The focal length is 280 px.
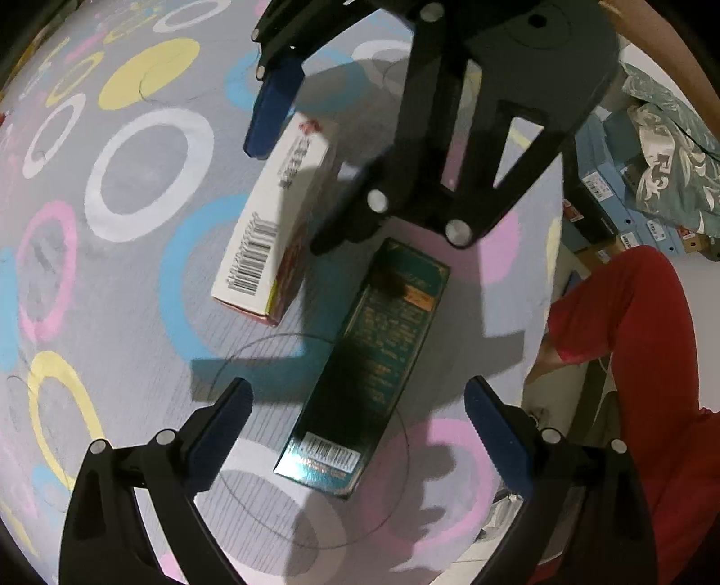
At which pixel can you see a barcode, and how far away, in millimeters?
(275,225), 108 millimeters

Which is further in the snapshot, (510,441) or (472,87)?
(472,87)

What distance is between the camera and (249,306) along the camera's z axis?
0.335 ft

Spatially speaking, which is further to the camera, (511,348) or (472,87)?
(472,87)

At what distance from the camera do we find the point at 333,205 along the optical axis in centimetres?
14.7

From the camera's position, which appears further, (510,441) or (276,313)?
(276,313)

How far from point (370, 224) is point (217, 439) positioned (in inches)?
3.94

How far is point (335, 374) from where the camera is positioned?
117mm

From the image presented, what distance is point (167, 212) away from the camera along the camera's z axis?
0.428ft

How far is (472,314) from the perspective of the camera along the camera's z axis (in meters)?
0.154

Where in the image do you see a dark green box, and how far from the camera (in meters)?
[374,360], 0.120 meters

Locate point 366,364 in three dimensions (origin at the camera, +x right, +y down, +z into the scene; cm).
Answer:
(0.3, 2.7, 11.9)

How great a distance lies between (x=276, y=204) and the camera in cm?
10.9

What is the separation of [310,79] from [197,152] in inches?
4.11

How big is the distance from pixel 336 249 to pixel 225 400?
93mm

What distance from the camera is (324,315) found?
0.139m

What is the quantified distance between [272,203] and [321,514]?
0.160 meters

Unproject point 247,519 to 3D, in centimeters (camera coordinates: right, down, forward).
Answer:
(-6.3, 12.3, 11.2)

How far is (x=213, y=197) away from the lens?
0.137 m
